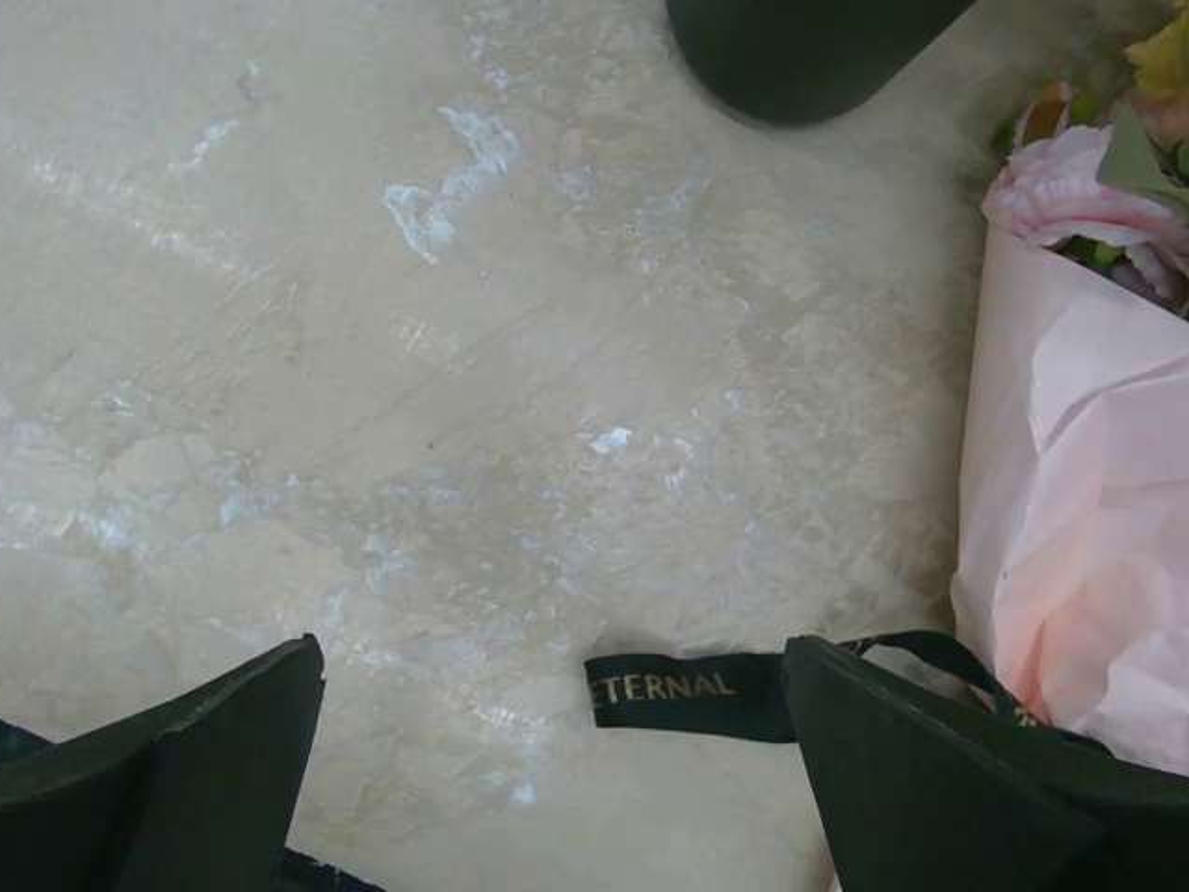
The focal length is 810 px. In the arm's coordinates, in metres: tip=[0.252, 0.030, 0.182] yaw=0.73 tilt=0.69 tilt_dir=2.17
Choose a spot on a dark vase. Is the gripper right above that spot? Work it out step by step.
Dark vase: at (790, 56)
Where the gripper would land: (509, 523)
Offset right in the image ≈ 0.092 m
Offset up in the image ≈ 0.159 m
Image right, in the arm's axes = (cos(yaw), sin(yaw)) = (cos(0.73), sin(0.73)) = (0.745, 0.667)
Image up, in the arm's axes = (-sin(yaw), cos(yaw)) = (-0.667, 0.745)
Move = offset right × image right + offset up × image up = 0.092 × (0.745, 0.667) + 0.159 × (-0.667, 0.745) = (-0.038, 0.180) m
Target = tip + move = (0.252, 0.030) + (-0.038, 0.180) = (0.214, 0.210) m
Distance to move = √((-0.038)² + 0.180²) = 0.184 m
Lined up (within 0.02 m)? 0.184 ≥ 0.02, so no
